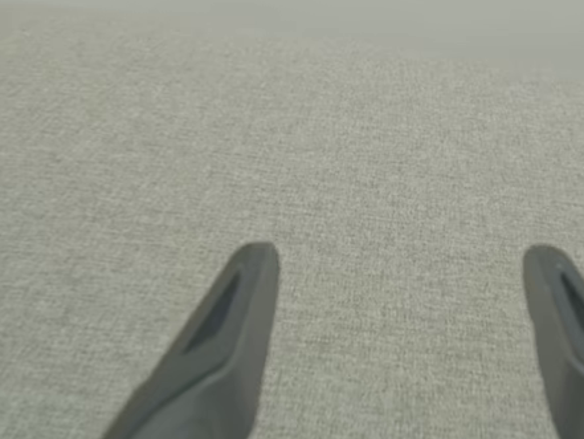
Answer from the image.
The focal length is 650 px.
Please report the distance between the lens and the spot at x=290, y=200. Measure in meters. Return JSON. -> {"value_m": 0.251}
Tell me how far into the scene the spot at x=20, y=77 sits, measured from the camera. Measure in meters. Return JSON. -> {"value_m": 0.341}
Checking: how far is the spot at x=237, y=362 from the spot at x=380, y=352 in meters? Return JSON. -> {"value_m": 0.113}
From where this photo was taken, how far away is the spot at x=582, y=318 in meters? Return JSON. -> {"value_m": 0.082}
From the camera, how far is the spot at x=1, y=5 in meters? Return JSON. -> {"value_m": 0.448}
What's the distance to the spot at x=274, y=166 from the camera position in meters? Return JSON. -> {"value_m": 0.270}
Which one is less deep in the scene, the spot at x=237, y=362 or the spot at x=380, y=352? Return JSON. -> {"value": "spot at x=237, y=362"}
